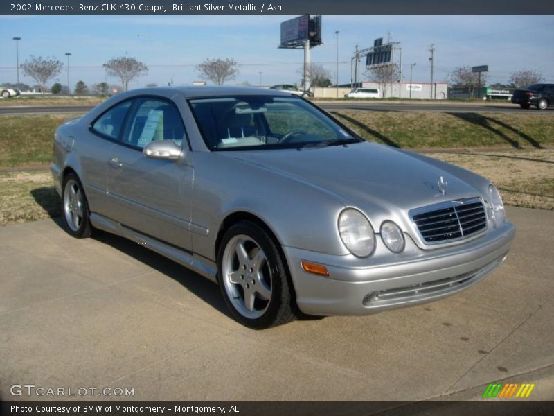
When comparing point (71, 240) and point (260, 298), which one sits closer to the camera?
point (260, 298)

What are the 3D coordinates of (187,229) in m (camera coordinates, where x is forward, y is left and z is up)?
(4.46, 0.64, -0.16)

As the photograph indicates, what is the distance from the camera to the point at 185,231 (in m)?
4.49

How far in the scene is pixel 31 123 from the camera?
52.0 ft

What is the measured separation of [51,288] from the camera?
4855 millimetres

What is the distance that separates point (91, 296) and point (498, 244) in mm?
2937

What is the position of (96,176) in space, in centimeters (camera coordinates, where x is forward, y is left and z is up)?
(564, 163, 29)

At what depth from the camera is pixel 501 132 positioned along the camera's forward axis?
17.7 meters

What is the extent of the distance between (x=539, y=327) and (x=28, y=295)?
3633 mm

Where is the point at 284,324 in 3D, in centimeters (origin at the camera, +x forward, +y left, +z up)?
(398, -5, -74)

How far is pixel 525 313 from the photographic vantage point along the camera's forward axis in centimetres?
428

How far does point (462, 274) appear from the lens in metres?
3.85

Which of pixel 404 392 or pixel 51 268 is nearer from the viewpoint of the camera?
pixel 404 392

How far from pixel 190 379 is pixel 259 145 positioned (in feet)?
6.43

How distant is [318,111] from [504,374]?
2.98 meters

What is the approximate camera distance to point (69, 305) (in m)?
4.48

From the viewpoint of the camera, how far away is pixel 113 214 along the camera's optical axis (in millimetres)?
5445

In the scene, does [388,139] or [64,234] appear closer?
[64,234]

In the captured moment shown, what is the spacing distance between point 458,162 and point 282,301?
8753 mm

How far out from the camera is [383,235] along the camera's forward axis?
3.58 m

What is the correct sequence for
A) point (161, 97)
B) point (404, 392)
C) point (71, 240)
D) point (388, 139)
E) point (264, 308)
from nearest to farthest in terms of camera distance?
point (404, 392), point (264, 308), point (161, 97), point (71, 240), point (388, 139)

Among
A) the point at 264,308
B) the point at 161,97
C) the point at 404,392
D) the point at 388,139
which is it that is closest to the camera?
the point at 404,392

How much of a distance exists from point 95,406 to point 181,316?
119cm
